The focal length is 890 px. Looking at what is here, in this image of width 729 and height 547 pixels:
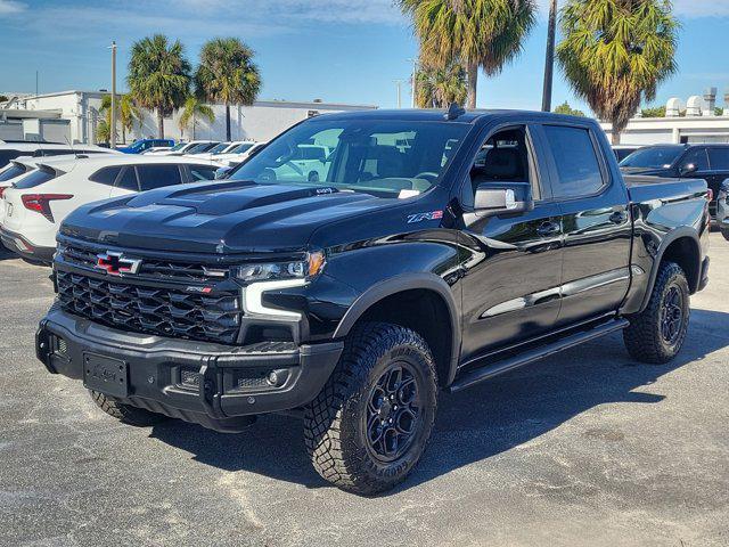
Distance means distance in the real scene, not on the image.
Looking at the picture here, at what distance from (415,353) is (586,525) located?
1.12 meters

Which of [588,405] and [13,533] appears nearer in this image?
[13,533]

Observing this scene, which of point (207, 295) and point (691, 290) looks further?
point (691, 290)

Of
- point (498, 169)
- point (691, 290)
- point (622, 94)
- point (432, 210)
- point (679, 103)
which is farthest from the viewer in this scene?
point (679, 103)

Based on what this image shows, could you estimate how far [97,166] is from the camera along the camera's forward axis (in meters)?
10.8

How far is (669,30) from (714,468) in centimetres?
2441

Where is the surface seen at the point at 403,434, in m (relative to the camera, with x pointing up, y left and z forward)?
(-0.81, -0.20, 4.47)

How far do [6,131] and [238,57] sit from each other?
16.0 meters

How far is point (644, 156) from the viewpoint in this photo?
17.7 meters

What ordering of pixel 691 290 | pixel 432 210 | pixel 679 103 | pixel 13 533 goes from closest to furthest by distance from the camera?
pixel 13 533 < pixel 432 210 < pixel 691 290 < pixel 679 103

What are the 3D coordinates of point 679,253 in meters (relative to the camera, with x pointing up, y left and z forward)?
(0.16, -2.60, 7.34)

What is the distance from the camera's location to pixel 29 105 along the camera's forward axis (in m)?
79.7

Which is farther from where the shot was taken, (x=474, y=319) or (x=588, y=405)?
(x=588, y=405)

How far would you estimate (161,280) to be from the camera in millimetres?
3996

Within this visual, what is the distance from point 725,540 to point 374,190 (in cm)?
244

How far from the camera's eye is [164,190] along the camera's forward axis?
4906mm

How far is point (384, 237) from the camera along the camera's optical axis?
4.26 m

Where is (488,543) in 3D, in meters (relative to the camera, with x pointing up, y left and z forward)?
(-1.17, -0.54, 3.85)

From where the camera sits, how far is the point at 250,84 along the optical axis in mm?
51750

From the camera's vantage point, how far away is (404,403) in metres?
4.44

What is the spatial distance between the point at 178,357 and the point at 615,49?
81.1ft

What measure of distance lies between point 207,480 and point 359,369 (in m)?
1.08

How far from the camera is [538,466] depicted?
4773mm
